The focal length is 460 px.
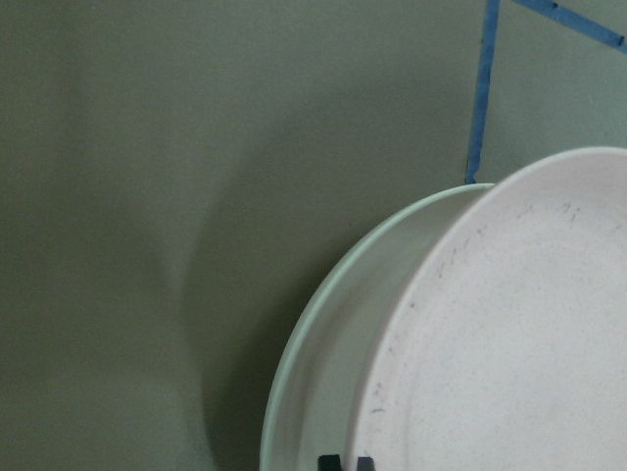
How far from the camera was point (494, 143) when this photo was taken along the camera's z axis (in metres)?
0.250

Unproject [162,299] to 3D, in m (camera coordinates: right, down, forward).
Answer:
(-0.058, 0.024, 0.174)

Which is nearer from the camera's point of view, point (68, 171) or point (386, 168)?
point (68, 171)

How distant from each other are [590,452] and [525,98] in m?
0.186

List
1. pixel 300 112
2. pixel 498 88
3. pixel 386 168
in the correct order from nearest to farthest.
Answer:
pixel 300 112 < pixel 386 168 < pixel 498 88

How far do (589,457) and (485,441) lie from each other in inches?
2.38

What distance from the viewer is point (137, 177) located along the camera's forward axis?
166 millimetres

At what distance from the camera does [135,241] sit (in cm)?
16.8

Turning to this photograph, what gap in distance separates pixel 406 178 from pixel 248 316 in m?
0.101

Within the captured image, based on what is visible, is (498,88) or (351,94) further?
(498,88)

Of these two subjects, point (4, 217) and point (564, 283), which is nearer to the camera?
point (4, 217)

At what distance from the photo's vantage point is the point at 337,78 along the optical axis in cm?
20.1

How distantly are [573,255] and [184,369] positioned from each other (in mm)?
180

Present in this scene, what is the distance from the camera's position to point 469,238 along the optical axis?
18.2cm

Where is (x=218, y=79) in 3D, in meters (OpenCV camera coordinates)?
(-0.037, -0.061, 0.177)

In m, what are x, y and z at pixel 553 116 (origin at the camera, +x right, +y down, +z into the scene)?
(0.143, -0.073, 0.272)

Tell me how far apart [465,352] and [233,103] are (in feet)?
0.458

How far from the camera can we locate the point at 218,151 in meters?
0.179

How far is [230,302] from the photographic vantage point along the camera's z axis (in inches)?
7.36

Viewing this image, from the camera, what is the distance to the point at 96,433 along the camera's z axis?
0.168 meters

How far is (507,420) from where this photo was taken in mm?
197

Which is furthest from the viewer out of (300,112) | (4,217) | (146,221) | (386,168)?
(386,168)

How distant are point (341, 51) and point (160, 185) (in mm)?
98
